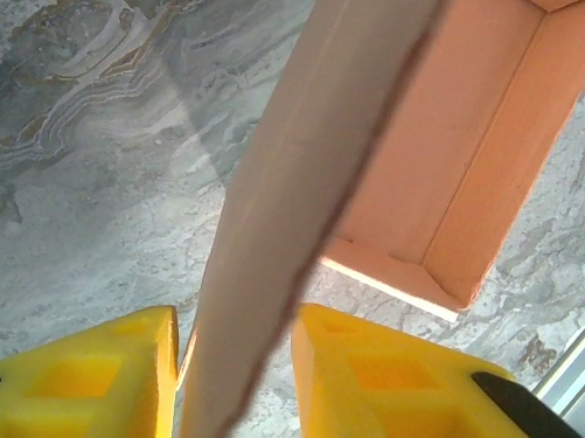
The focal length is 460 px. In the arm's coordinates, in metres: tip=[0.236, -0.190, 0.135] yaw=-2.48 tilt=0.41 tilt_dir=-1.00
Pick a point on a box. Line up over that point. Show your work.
Box: at (499, 81)
Spot straight below the gripper: (222, 222)
Offset right in the picture ≈ 0.132 m
Offset up in the picture ≈ 0.067 m
Picture right, in the arm's axes = (cos(yaw), sin(yaw)) = (cos(-2.48), sin(-2.48)) = (-0.789, -0.614)
Picture up, in the arm's axes = (-sin(yaw), cos(yaw)) = (0.614, -0.789)
Move = offset right × picture right + offset up × picture up = 0.132 × (-0.789, -0.614) + 0.067 × (0.614, -0.789) = (-0.063, -0.134) m
Target = tip + move = (0.236, -0.190) + (-0.063, -0.134) = (0.173, -0.324) m
Length of the move = √((-0.063)² + (-0.134)²) = 0.148 m
Already lined up (within 0.02 m)? 0.148 ≥ 0.02, so no
